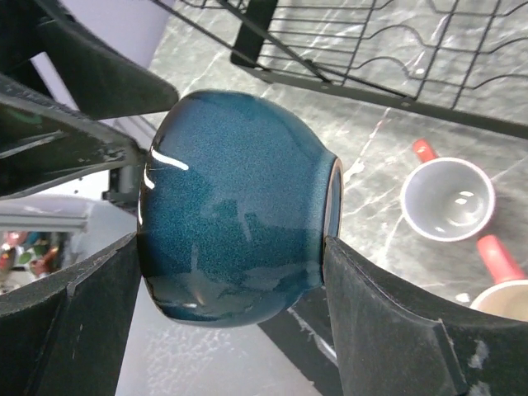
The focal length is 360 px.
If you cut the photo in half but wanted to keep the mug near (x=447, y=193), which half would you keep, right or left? right
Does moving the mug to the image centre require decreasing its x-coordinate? yes
